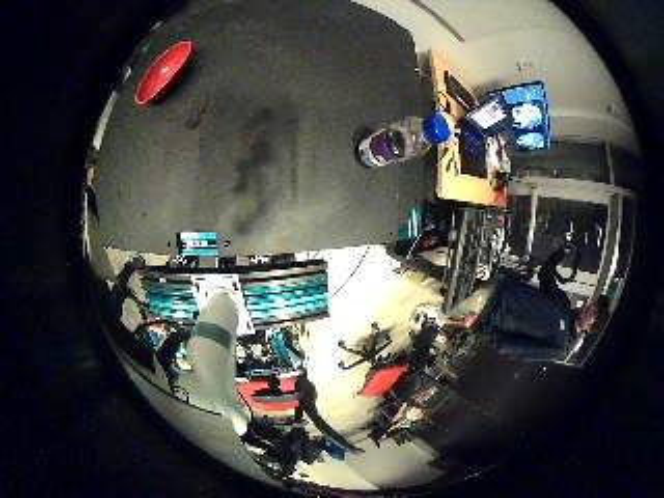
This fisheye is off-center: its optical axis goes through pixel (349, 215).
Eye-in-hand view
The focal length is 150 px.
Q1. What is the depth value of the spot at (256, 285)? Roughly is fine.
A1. Around 14 inches.

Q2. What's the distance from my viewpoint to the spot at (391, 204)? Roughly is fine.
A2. Around 16 inches.

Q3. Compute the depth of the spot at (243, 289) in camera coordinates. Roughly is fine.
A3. Around 13 inches.

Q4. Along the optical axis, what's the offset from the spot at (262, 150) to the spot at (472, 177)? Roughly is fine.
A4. Around 16 inches.

